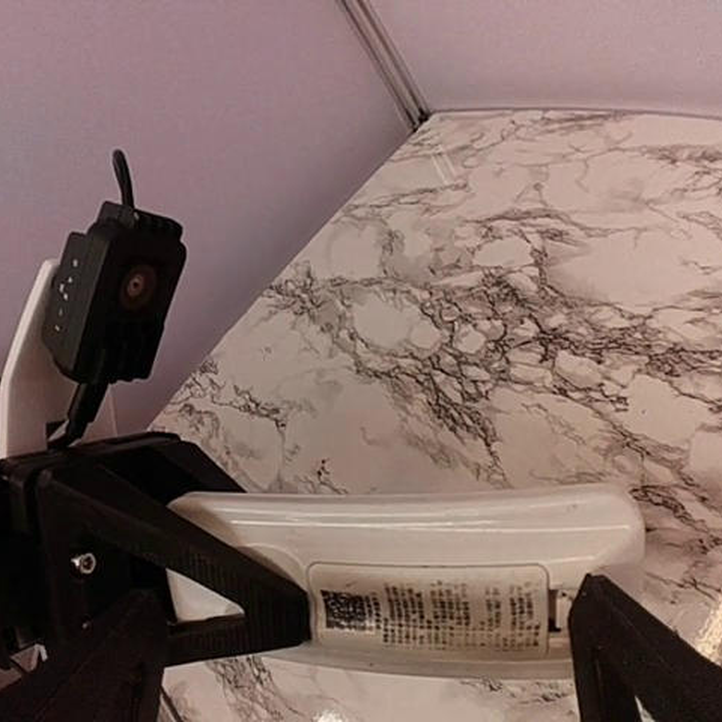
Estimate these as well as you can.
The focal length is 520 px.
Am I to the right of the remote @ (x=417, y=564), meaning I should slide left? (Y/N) N
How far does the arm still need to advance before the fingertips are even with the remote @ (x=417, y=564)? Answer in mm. around 15 millimeters
